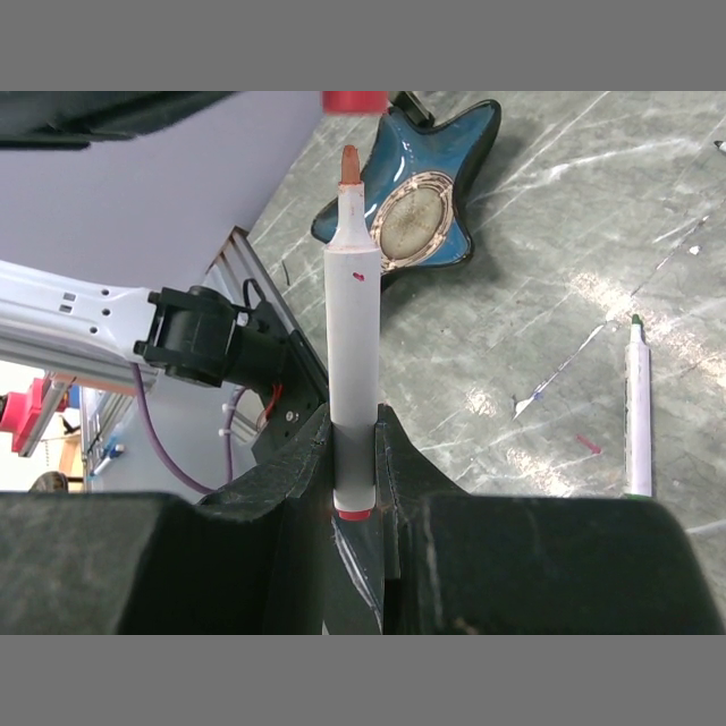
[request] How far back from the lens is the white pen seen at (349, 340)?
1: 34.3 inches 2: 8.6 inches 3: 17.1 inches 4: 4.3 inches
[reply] 4
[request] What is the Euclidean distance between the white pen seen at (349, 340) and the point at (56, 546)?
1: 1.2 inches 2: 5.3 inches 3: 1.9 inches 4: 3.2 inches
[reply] 4
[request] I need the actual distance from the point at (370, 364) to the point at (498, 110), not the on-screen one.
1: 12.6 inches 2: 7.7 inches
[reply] 1
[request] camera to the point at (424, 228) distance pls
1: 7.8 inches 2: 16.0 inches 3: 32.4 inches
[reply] 2
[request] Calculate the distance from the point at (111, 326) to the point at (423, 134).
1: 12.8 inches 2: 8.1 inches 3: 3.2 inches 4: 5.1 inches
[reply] 1
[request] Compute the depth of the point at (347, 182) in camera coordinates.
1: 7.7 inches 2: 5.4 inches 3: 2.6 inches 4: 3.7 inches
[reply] 4
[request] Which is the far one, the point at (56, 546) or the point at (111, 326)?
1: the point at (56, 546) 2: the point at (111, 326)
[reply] 2
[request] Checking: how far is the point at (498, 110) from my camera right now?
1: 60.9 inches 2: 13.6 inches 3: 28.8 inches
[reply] 2
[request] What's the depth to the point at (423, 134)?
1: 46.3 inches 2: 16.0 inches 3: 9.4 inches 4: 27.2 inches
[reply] 2
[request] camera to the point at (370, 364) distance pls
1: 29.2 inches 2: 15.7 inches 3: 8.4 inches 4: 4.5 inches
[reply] 4
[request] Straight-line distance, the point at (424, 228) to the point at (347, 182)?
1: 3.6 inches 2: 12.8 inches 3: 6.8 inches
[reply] 2
